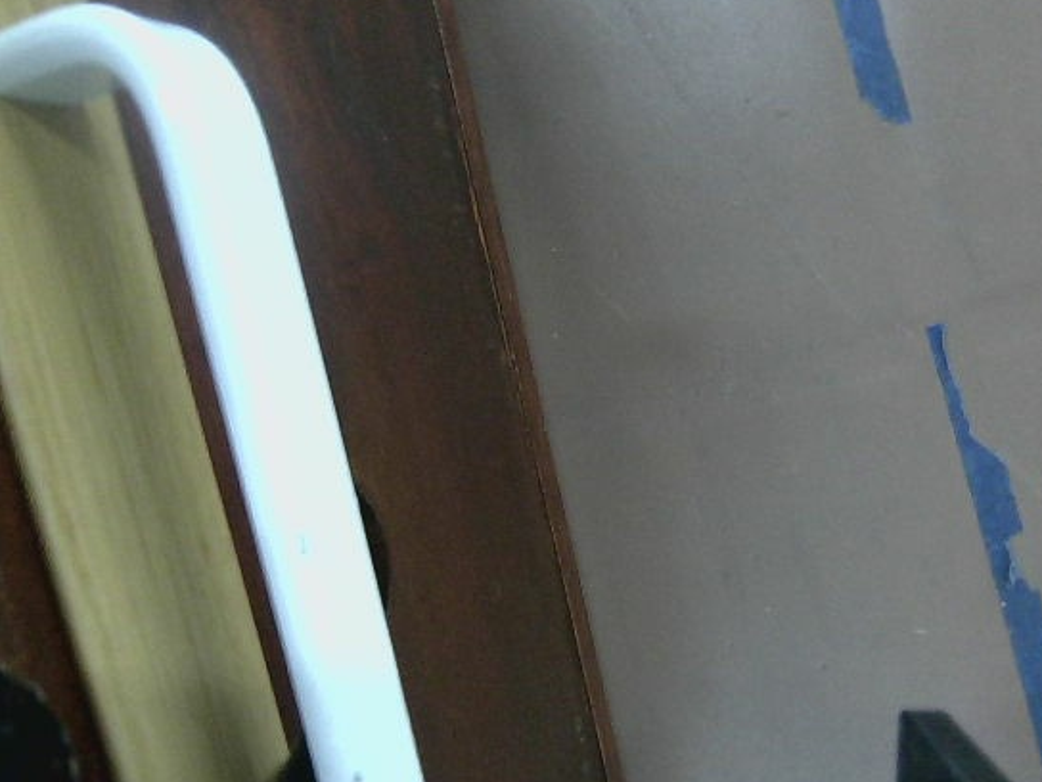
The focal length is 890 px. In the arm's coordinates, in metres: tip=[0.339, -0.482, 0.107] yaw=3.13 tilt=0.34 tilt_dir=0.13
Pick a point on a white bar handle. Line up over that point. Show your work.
White bar handle: at (66, 56)
Spot straight below the gripper: (722, 556)
Offset right in the image ≈ -0.063 m
Offset up in the image ≈ 0.114 m
Image right, in the arm's axes = (cos(yaw), sin(yaw)) = (cos(3.13), sin(3.13)) = (-1.000, 0.012)
Image up, in the arm's axes = (-sin(yaw), cos(yaw)) = (-0.012, -1.000)
Move = offset right × image right + offset up × image up = -0.063 × (-1.000, 0.012) + 0.114 × (-0.012, -1.000) = (0.062, -0.115) m
Goal = tip + move = (0.339, -0.482) + (0.062, -0.115) = (0.401, -0.597) m
Length of the move = √(0.062² + (-0.115)²) = 0.131 m
Lined up before the move (within 0.02 m)? 0.131 ≥ 0.02, so no
